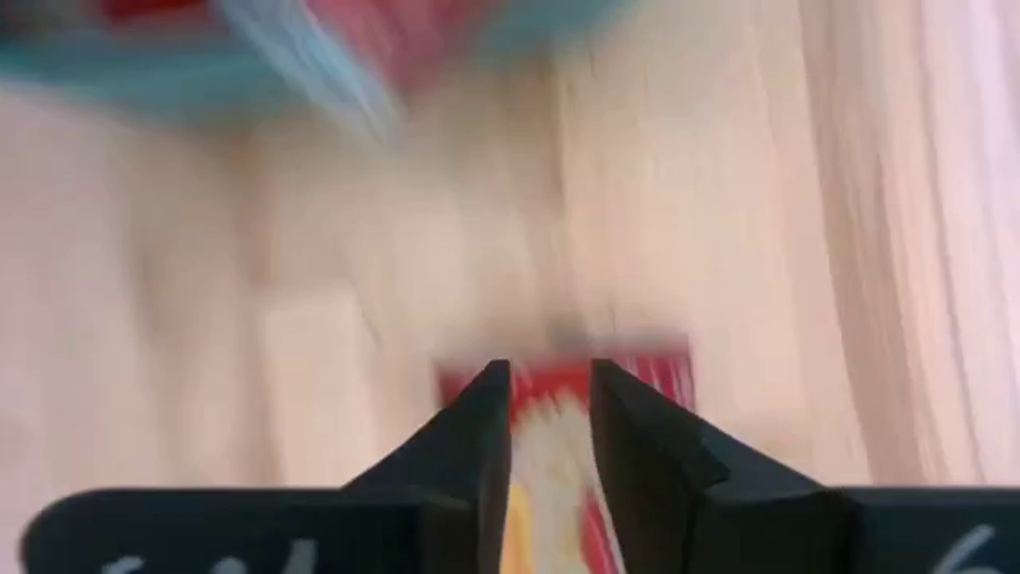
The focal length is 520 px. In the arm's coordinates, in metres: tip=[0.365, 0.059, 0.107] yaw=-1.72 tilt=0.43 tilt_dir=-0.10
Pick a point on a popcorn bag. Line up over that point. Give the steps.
Popcorn bag: at (558, 539)
Going straight down, the gripper lands at: (540, 350)
Gap right in the image ≈ 0.008 m
Gap up in the image ≈ -0.081 m
Image right, in the arm's axes = (cos(yaw), sin(yaw)) = (cos(-1.72), sin(-1.72)) = (-0.149, -0.989)
Image up, in the arm's axes = (-sin(yaw), cos(yaw)) = (0.989, -0.149)
Move = gap right · image right + gap up · image up = 0.008 · (-0.149, -0.989) + (-0.081) · (0.989, -0.149) = (-0.081, 0.004) m
Goal = tip + move = (0.365, 0.059) + (-0.081, 0.004) = (0.284, 0.063) m
Length of the move = √((-0.081)² + 0.004²) = 0.081 m
Lined up before the move (within 0.02 m)? 0.081 ≥ 0.02, so no
